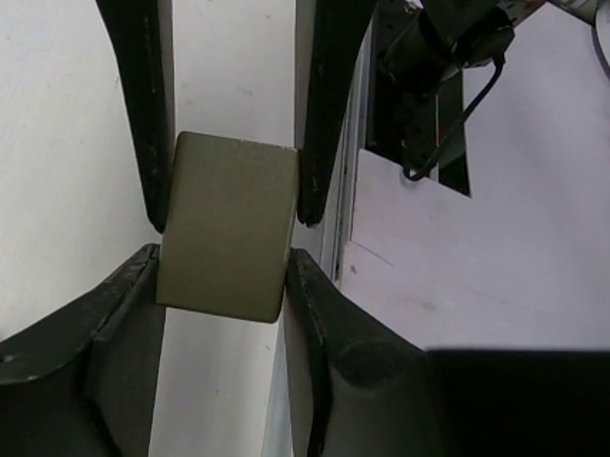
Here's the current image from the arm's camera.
Question: How far from the camera would you say point (66, 379) is? Report lengths in cm. Just the number.
Answer: 6.5

Question: How much further away from here is point (280, 57) than point (190, 407)? Report lengths in cm. Just the number.
Answer: 14.5

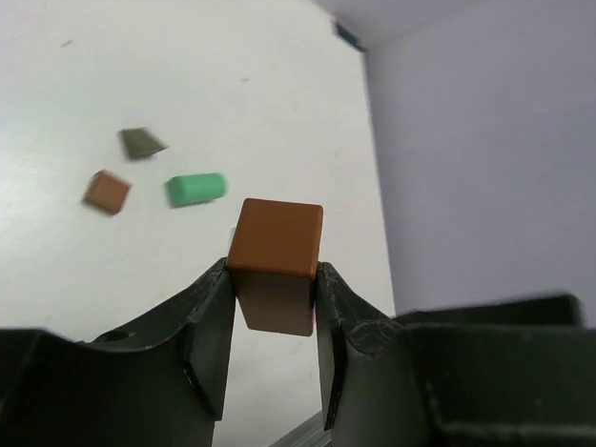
Question: How far from the camera would you say point (209, 193) is? Report lengths in cm. Just the number.
Answer: 41.8

Question: How much further away from here is point (102, 271) than point (227, 343)? Report lengths in cm. Just the number.
Answer: 20.9

